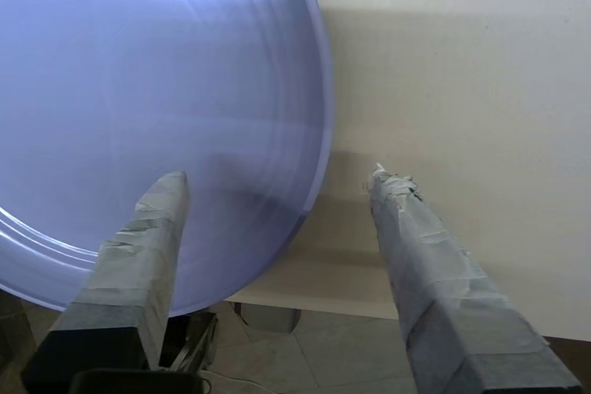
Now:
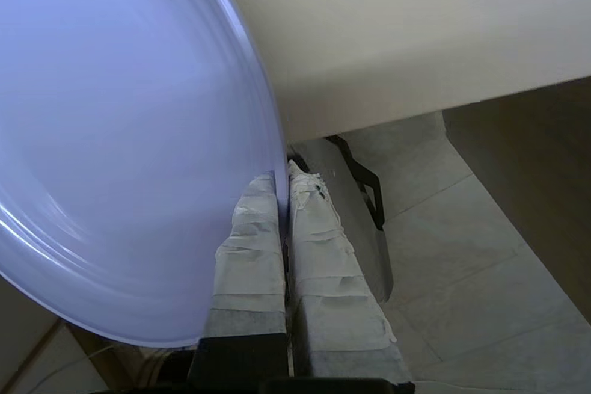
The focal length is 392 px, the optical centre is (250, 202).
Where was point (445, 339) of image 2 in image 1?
[327, 370]
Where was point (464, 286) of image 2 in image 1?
[357, 329]
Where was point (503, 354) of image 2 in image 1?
[370, 392]
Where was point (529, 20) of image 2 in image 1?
[527, 306]
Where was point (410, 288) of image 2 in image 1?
[311, 320]
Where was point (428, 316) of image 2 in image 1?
[319, 347]
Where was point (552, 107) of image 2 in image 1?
hidden
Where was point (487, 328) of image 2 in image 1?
[364, 368]
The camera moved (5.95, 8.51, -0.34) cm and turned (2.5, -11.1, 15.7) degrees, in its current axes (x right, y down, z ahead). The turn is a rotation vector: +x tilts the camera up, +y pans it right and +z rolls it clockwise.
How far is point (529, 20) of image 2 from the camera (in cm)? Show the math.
Match in image 1: (527, 306)
Lens distortion: small
Without the rotation = (527, 306) rotated by (-2.5, 11.1, -15.7) degrees = (690, 239)
Parallax in y = 239 − 20 = 219 px
Pixels from centre = 239 − 202 = 37 px
Depth = (focal length × move down − pixels from centre × move ahead) ÷ parallax = (392 × 8.51 − 37 × (-0.34)) ÷ 219 = (3335.92 − (-12.58)) ÷ 219 = 3348.5 ÷ 219 = 15.3 cm
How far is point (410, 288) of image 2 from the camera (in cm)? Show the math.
Match in image 1: (311, 320)
Lens distortion: small
Without the rotation = (311, 320) rotated by (-2.5, 11.1, -15.7) degrees = (428, 313)
Parallax in y = 313 − 288 = 25 px
Pixels from centre = 313 − 202 = 111 px
Depth = (focal length × move down − pixels from centre × move ahead) ÷ parallax = (392 × 8.51 − 111 × (-0.34)) ÷ 25 = (3335.92 − (-37.74)) ÷ 25 = 3373.66 ÷ 25 = 134.9 cm
